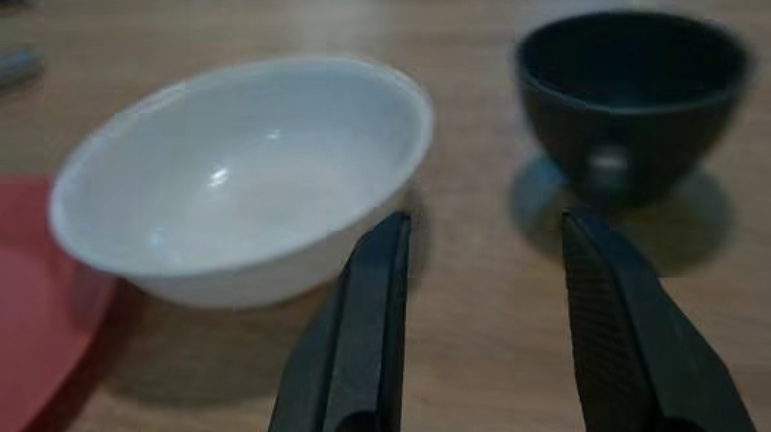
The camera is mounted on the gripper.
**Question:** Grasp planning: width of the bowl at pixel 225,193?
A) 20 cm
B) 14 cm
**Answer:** B

